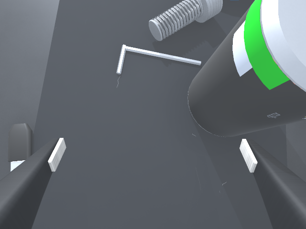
What's the camera depth reading for the bolt at pixel (x=183, y=17) in inches? Use a full sentence.
The bolt at pixel (x=183, y=17) appears at a camera distance of 7.6 in.
Tell me how far into the scene the can at pixel (x=254, y=72) sits, measured from the camera. Measure in inches. Use a full sentence.
Relative to the camera, the can at pixel (x=254, y=72) sits at a depth of 3.8 in.
Checking: how far is the plug at pixel (x=19, y=144) from my camera right now in inches? Use a full sentence.
In this image, the depth of the plug at pixel (x=19, y=144) is roughly 6.8 in.
What's the camera's distance to the hex key at pixel (x=152, y=54) in inches? Use a full sentence.
As far as I can tell, the hex key at pixel (x=152, y=54) is 8.0 in from the camera.
Checking: how far is pixel (x=178, y=156) from my camera right now in inches? Use a full sentence.
The depth of pixel (x=178, y=156) is 7.5 in.
What depth would a depth sensor at the camera report for pixel (x=137, y=4) in inches? Use a full sentence.
As far as I can tell, pixel (x=137, y=4) is 8.5 in from the camera.
From the camera, how far is pixel (x=137, y=144) in inches? Use a full sentence.
The z-distance from the camera to pixel (x=137, y=144) is 7.5 in.
So is pixel (x=148, y=89) further from the camera than 10 in, would you say? Yes or no?
no
